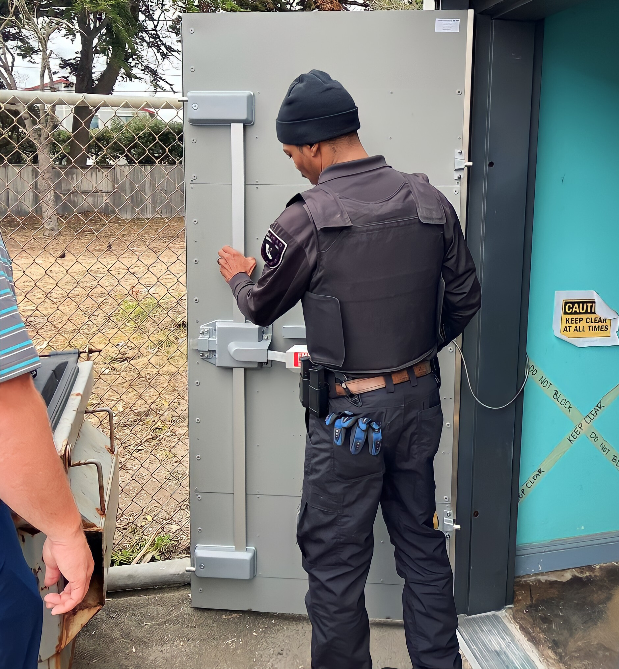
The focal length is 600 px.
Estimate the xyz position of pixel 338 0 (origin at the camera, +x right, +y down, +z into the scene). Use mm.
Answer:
(405, -4595, 8297)

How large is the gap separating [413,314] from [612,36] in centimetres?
142

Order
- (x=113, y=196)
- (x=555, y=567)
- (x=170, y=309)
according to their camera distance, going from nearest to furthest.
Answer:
(x=555, y=567) → (x=170, y=309) → (x=113, y=196)

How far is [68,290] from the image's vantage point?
25.7ft

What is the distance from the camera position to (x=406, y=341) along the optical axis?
6.20 ft

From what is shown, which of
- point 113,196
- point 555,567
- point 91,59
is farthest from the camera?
point 91,59

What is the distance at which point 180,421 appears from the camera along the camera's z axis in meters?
4.71

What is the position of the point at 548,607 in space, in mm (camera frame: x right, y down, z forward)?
(1012, 1156, 2555)

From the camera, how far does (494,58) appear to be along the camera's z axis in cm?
211

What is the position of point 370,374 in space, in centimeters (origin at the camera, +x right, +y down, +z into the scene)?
(19, 13, 189)

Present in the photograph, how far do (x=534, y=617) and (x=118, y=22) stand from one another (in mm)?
13603

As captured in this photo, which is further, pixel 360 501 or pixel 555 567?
pixel 555 567

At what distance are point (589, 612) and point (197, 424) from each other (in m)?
1.82

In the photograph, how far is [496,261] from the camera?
225 cm

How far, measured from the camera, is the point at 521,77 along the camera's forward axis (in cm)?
214

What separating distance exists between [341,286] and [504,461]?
1.13 m

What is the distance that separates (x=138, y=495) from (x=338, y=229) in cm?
248

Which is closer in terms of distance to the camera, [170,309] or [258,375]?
[258,375]

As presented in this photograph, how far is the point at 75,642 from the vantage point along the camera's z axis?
7.39ft

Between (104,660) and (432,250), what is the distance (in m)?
1.97

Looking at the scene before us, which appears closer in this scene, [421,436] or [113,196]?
[421,436]

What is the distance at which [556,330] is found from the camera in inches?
97.3

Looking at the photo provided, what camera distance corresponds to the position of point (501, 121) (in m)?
2.16
